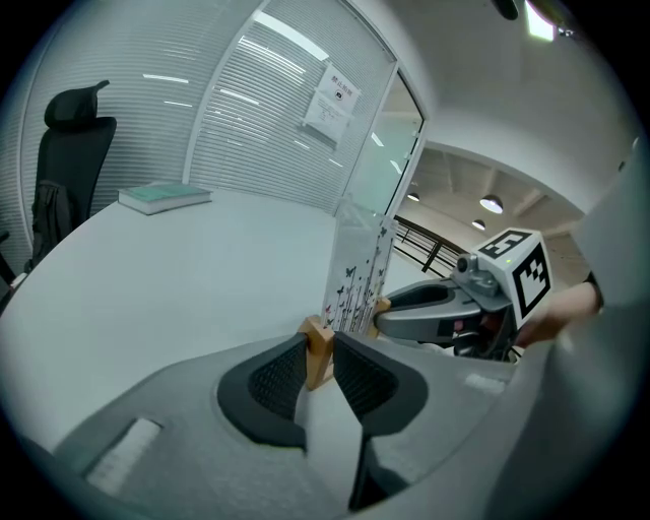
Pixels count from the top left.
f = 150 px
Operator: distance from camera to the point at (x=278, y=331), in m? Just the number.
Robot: 0.154
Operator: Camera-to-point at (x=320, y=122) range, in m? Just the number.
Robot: 0.790
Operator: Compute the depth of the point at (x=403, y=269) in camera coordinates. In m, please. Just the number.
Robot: 0.525
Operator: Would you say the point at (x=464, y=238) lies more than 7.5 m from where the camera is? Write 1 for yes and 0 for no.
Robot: 0
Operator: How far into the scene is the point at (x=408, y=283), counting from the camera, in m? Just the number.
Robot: 0.415
